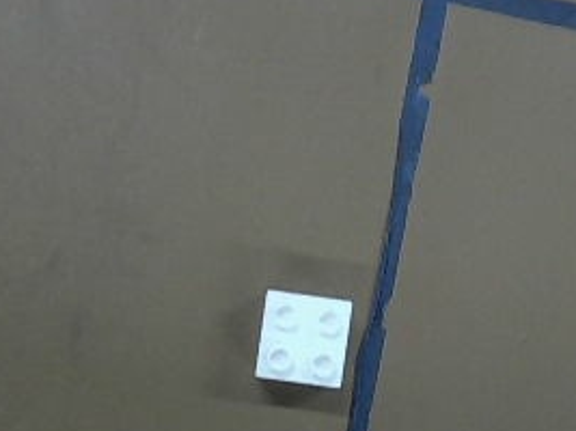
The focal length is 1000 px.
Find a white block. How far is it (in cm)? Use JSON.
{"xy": [307, 328], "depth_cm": 36.3}
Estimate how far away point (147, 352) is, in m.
0.381
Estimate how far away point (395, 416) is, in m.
0.387
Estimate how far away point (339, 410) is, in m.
0.386
